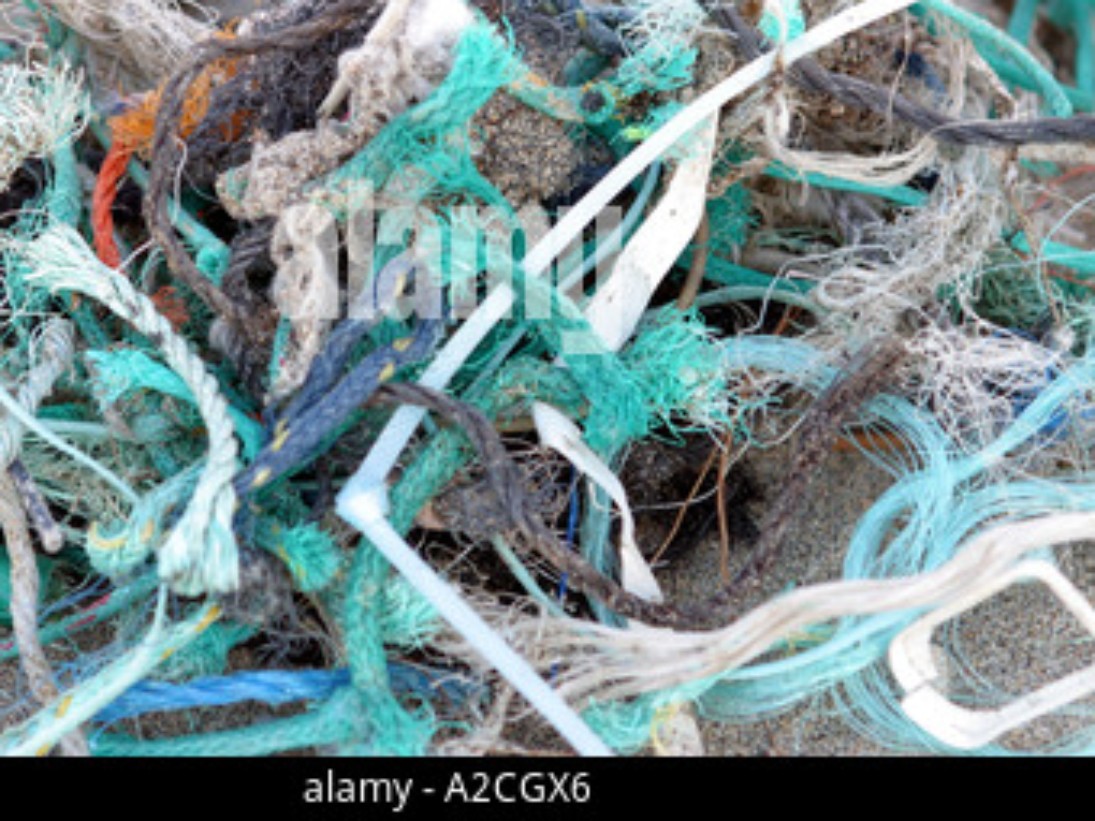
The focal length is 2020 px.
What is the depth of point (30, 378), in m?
0.689
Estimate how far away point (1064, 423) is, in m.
0.707
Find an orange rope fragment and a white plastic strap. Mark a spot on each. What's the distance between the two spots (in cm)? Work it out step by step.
Orange rope fragment: pixel (140, 140), depth ≈ 70.9 cm
White plastic strap: pixel (1016, 709), depth ≈ 62.5 cm
Gap in the image plane ≈ 33.8 cm
Depth gap = 70.9 - 62.5 = 8.4 cm
Straight-line distance = √(gap in the image plane² + depth gap²) = √(33.8² + 8.4²) = 34.8 cm
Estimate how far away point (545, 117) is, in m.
0.688
